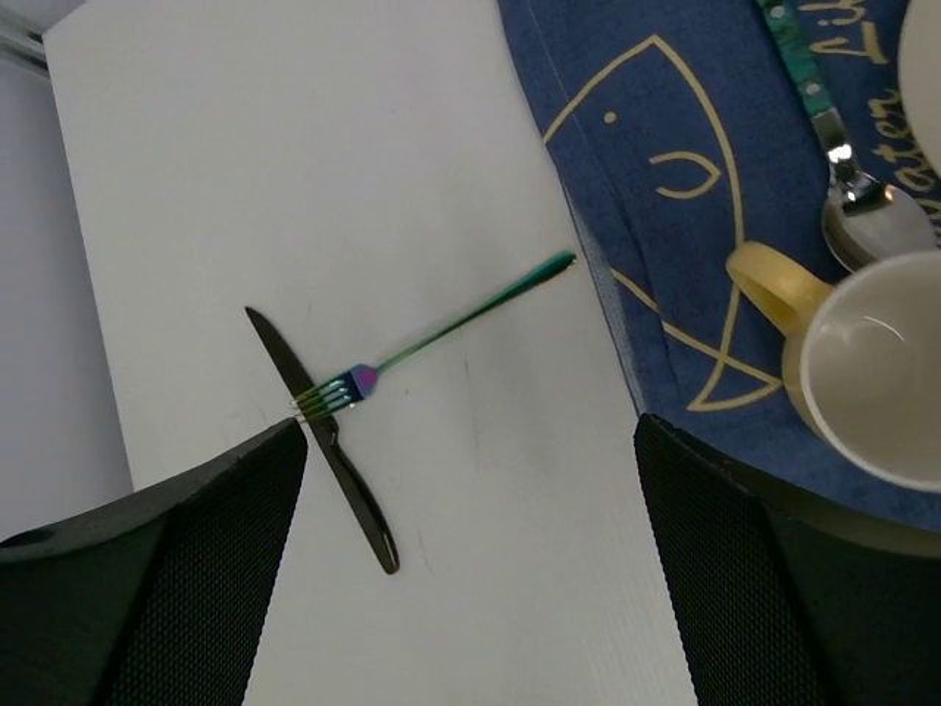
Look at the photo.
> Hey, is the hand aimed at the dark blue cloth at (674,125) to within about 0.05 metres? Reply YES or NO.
NO.
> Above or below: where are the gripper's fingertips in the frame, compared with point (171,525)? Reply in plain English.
In the frame, the gripper's fingertips are above point (171,525).
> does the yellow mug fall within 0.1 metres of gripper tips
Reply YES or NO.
NO.
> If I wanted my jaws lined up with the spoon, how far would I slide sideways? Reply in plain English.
Looks like 0.190 metres right.
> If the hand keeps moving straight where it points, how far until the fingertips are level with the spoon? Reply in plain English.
About 0.140 metres.
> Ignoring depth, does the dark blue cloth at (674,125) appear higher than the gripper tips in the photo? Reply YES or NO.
YES.
